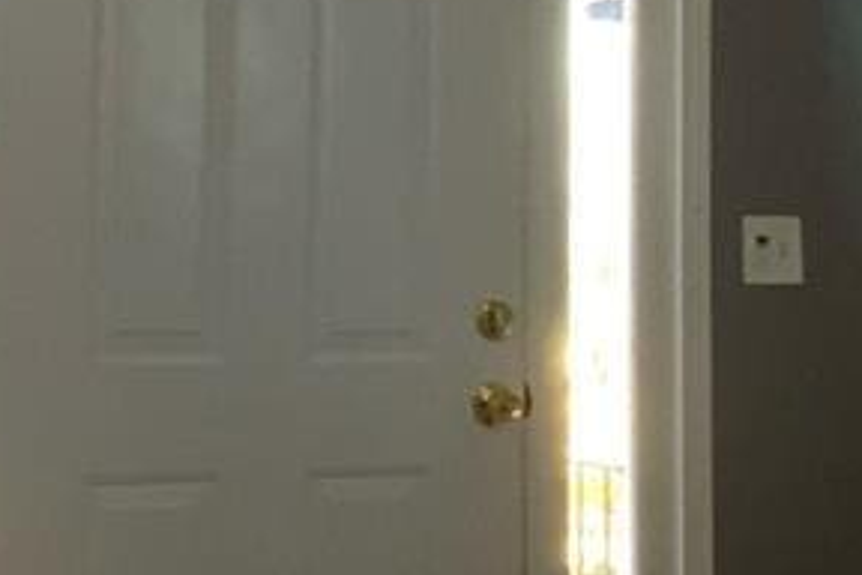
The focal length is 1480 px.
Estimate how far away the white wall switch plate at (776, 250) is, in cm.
265.0
